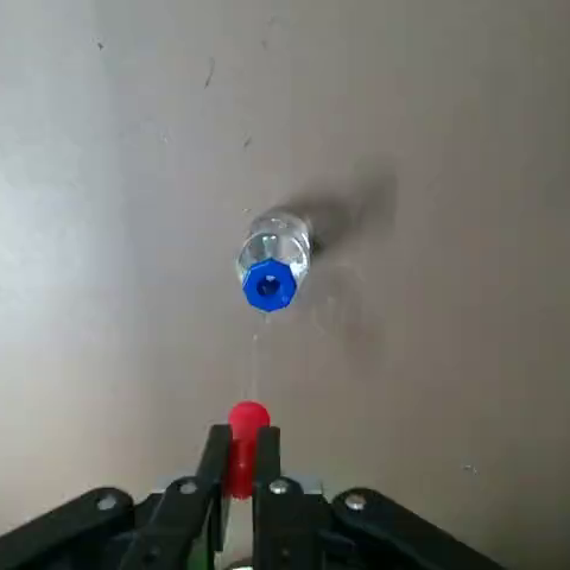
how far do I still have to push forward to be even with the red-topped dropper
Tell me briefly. Around 0.8 cm forward.
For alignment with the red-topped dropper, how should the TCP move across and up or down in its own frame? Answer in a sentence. Jog 0.0 cm right and 0.8 cm up.
